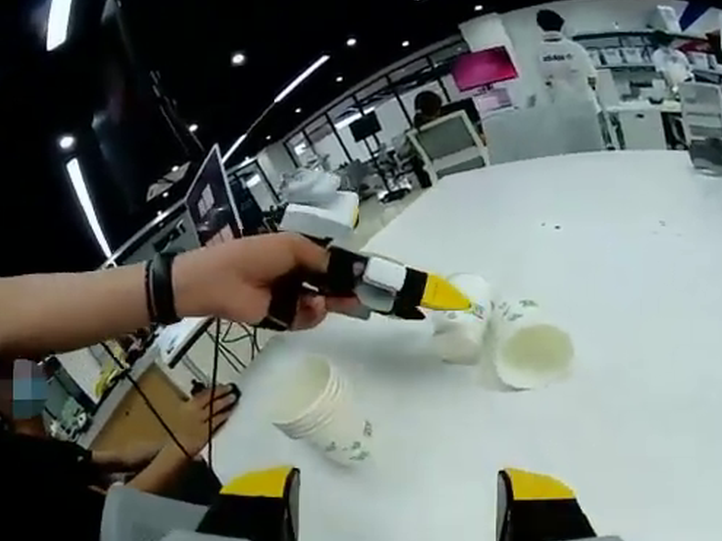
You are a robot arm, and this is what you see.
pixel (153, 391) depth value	135.7 centimetres
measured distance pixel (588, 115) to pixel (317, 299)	103.6 centimetres
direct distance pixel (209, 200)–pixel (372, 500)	63.3 centimetres
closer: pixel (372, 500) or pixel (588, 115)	Pixel (372, 500)
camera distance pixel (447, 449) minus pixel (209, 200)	-37.9 centimetres
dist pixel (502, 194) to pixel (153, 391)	188.2 centimetres
